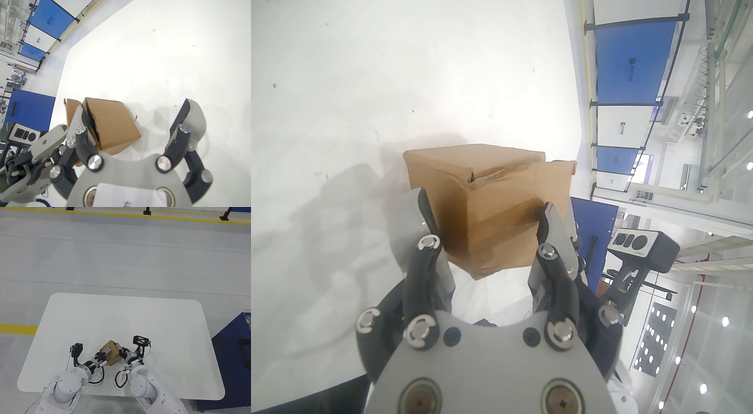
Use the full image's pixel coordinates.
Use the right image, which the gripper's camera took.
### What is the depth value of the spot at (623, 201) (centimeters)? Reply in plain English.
In this image, the depth of the spot at (623, 201) is roughly 532.1 centimetres.

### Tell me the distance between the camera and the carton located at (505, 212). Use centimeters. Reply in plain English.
From where the picture was taken, the carton located at (505, 212) is about 11.0 centimetres away.

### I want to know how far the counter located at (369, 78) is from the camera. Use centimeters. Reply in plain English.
From where the picture was taken, the counter located at (369, 78) is about 11.4 centimetres away.

